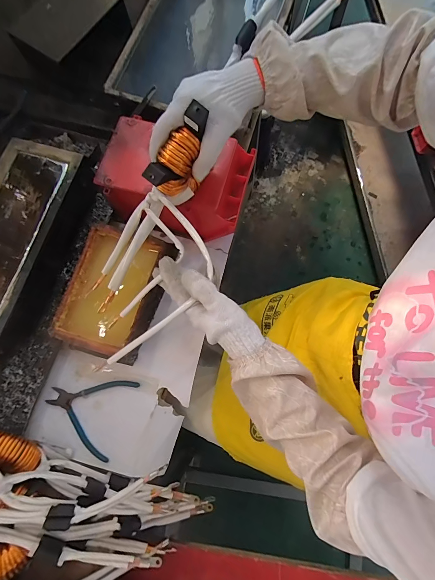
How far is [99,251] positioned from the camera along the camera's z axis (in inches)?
20.48

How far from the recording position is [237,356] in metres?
0.364

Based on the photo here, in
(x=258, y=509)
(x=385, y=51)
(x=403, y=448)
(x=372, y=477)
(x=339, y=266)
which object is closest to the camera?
(x=403, y=448)

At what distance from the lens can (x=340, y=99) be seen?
34.4cm

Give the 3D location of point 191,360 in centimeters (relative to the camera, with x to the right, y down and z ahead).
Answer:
(-4.4, 12.0, 49.9)

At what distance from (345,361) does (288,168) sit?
4.418ft

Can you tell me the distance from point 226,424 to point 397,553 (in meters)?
0.302

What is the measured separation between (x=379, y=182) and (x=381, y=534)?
1.370 metres

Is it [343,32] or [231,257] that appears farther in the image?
[231,257]

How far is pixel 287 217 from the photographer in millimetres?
1471

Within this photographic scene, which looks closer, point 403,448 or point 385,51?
point 403,448

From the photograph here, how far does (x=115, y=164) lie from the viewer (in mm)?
487

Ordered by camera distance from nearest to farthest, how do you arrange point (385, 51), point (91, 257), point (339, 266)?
1. point (385, 51)
2. point (91, 257)
3. point (339, 266)

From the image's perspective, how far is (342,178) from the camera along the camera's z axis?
146.0 centimetres

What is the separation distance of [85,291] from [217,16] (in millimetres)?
806

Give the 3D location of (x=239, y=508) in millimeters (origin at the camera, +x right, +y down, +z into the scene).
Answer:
(87, 848, 1127)

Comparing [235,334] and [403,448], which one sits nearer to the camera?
[403,448]

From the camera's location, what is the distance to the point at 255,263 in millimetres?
1394

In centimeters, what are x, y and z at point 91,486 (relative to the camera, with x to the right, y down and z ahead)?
(-18.5, 29.2, 44.0)

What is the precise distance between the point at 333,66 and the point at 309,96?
37 mm

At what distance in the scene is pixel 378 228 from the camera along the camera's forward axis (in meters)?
1.234

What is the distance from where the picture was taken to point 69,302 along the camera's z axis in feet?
1.627

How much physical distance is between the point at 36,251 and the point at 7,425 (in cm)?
29.4
